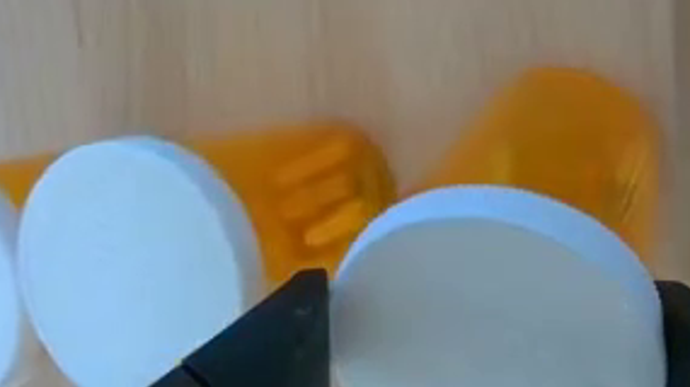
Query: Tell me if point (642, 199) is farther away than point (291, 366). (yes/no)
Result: Yes.
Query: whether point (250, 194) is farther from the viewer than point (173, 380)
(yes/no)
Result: Yes.
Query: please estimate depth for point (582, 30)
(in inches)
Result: ~6.0 inches.
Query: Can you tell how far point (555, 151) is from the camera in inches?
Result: ~5.8 inches.
